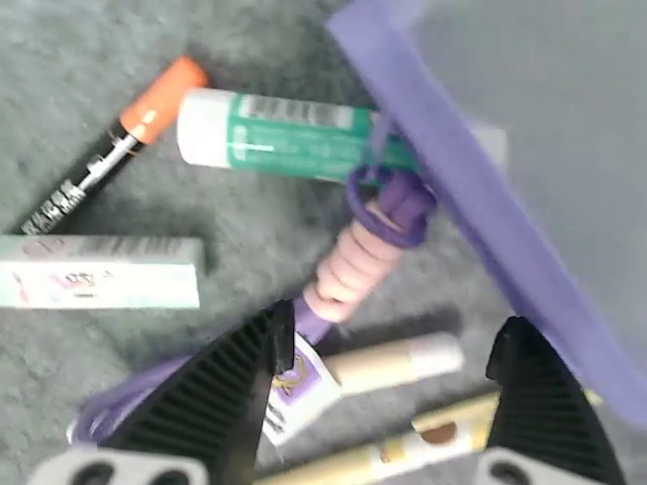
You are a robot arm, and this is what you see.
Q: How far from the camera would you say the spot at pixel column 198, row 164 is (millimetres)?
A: 127
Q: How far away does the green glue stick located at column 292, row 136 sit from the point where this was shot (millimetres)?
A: 117
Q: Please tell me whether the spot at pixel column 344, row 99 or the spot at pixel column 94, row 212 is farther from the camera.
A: spot at pixel column 94, row 212
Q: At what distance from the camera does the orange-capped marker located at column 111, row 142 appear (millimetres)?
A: 132
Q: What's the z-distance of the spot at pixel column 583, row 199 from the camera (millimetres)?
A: 127
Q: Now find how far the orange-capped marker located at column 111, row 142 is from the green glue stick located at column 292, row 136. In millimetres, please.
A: 54
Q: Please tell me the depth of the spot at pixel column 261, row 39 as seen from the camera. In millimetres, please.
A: 121
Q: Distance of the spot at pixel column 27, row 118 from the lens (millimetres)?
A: 138
